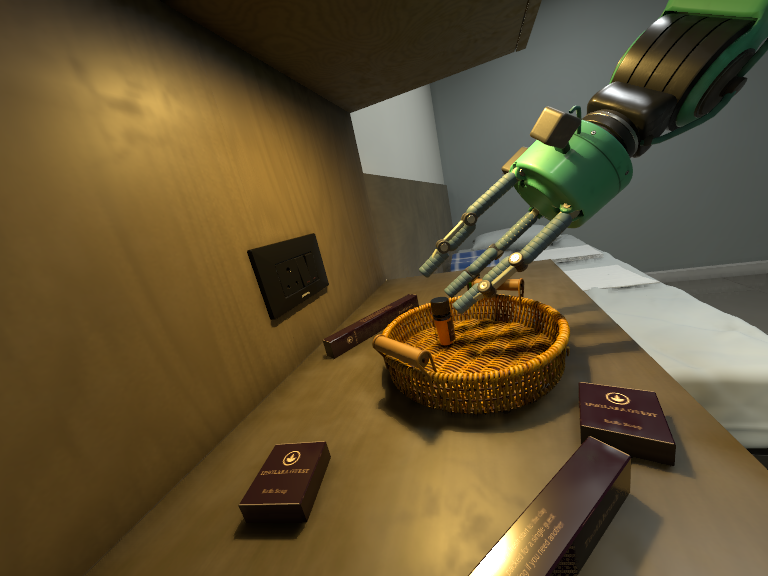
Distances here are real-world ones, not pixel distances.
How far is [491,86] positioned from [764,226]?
2223 millimetres

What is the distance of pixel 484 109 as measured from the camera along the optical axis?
2.30 meters

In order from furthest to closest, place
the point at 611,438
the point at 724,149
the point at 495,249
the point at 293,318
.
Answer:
the point at 724,149, the point at 293,318, the point at 495,249, the point at 611,438

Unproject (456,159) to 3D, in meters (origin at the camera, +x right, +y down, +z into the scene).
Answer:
(0.642, -1.139, 2.477)

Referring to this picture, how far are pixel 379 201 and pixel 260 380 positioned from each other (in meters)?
0.61

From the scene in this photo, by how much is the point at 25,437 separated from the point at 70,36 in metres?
0.28

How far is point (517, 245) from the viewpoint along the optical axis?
2.08 meters

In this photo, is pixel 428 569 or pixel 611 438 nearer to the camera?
pixel 428 569

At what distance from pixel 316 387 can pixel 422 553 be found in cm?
21.3

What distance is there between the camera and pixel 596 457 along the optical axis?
16.0cm

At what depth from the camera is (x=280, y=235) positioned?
0.40 metres

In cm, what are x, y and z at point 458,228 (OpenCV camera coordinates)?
(8.5, -6.8, 31.8)

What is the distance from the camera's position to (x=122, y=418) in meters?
0.21

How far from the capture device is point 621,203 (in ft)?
7.28

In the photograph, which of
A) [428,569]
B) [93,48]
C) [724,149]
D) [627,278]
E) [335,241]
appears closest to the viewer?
[428,569]

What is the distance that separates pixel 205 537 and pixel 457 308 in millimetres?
280

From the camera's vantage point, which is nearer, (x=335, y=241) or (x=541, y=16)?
(x=335, y=241)

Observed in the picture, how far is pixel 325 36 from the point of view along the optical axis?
0.38 meters

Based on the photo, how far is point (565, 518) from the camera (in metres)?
0.14

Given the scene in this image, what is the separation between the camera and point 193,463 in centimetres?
25.6

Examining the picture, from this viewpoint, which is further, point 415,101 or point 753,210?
point 753,210

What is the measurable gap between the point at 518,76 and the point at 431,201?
4.740 feet

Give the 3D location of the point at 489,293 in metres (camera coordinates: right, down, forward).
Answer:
(0.113, 0.006, 0.299)
